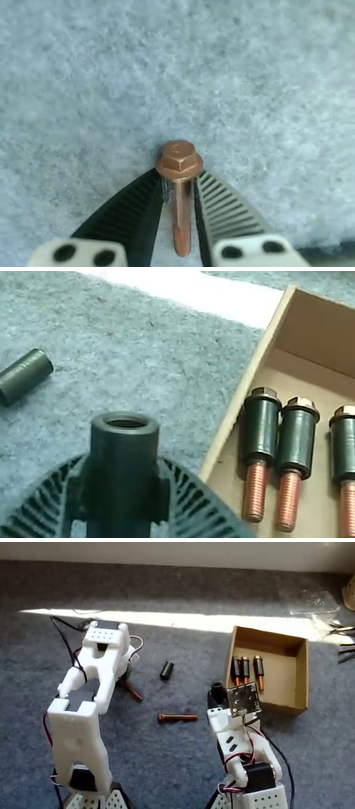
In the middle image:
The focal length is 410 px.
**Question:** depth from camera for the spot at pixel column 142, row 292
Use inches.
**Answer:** 11.9 inches

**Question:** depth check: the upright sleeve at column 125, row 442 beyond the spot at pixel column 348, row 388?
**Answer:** no

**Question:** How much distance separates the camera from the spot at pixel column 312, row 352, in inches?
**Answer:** 10.9 inches

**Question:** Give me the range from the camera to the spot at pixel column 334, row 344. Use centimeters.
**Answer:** 26.5 centimeters

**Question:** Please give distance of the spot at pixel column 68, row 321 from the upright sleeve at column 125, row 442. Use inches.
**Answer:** 7.4 inches

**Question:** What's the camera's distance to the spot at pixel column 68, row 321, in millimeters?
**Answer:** 274 millimeters

